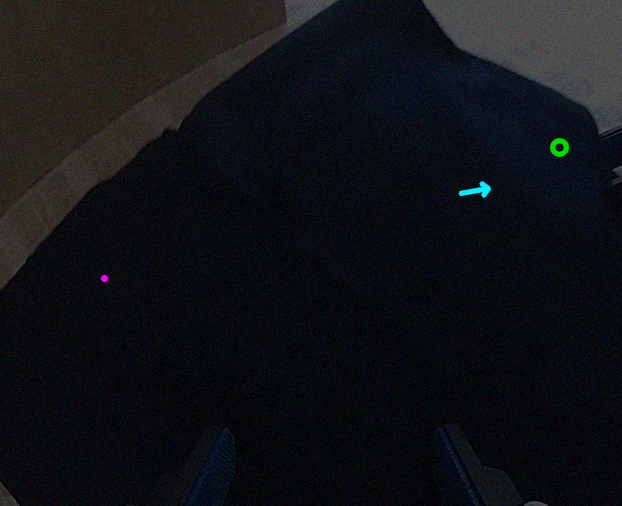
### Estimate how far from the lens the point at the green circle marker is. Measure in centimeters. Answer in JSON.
{"value_cm": 17.0}

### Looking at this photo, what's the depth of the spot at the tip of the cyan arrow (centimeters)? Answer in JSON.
{"value_cm": 15.7}

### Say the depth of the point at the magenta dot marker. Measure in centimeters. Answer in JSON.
{"value_cm": 14.8}

